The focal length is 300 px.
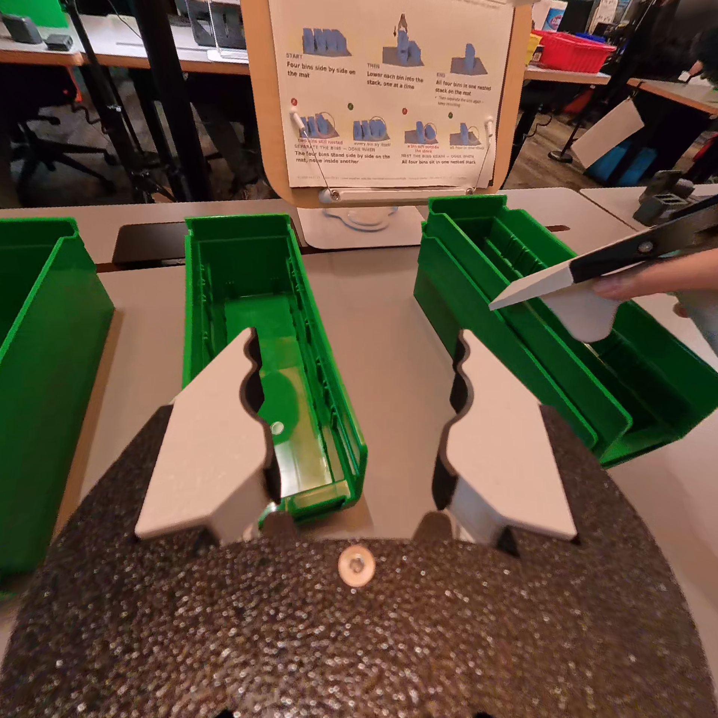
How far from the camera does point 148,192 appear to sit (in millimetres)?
1300

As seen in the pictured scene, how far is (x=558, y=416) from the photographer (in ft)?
0.278

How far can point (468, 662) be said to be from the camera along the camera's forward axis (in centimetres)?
4.0

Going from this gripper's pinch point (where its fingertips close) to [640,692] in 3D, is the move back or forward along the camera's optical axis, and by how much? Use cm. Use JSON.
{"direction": "back", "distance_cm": 11.4}

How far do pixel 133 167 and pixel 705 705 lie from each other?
1.909 metres

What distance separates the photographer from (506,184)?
2.562 meters

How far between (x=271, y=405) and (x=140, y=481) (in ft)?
0.781

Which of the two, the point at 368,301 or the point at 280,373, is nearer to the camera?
the point at 280,373

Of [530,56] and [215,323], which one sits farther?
[530,56]

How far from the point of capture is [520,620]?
0.044m

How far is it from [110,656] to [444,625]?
0.046 meters

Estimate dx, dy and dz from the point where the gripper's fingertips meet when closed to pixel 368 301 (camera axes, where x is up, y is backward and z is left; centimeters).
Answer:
(6.3, -25.9, -1.3)

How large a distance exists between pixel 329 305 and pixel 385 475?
226 mm

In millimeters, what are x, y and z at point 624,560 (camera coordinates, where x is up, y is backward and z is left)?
(-36, -54, -48)

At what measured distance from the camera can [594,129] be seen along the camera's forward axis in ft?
8.552

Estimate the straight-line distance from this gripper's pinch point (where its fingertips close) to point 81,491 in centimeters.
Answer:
26.4

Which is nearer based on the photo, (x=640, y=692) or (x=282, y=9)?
(x=640, y=692)

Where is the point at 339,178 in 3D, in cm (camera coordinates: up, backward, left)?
(21.7, -36.3, 2.4)

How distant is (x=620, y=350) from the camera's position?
253 millimetres

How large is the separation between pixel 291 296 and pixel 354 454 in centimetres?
25.9

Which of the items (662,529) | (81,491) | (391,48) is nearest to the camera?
(81,491)

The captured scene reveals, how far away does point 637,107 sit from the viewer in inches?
97.55

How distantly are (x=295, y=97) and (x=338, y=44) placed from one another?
69 millimetres

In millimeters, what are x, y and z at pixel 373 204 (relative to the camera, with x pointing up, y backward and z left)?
(203, -395, -19)

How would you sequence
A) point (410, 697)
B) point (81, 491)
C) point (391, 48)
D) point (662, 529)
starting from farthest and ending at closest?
1. point (391, 48)
2. point (662, 529)
3. point (81, 491)
4. point (410, 697)

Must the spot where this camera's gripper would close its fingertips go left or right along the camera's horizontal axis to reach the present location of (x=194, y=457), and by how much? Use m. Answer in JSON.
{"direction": "left", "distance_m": 0.040}

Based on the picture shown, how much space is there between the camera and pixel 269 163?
1.133ft
